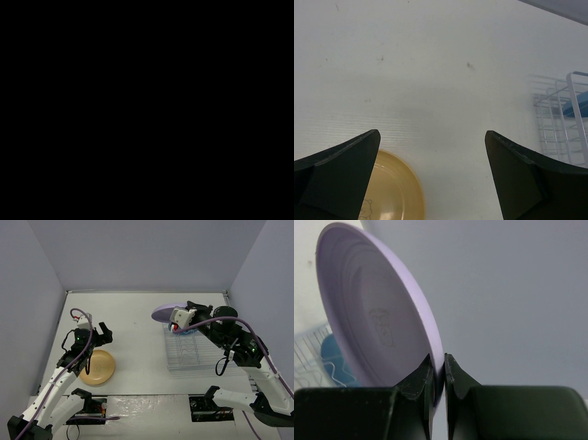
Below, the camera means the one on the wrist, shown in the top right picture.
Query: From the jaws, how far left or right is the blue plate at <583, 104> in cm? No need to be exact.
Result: 33 to the right
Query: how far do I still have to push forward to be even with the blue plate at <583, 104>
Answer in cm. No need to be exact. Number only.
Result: 19
